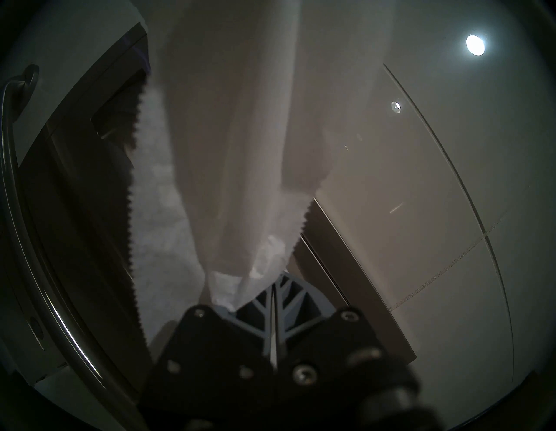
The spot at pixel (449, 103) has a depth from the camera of 0.16 m.
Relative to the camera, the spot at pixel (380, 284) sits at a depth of 0.18 m.
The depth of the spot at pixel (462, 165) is 0.17 m.
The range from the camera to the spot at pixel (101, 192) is 0.19 m.
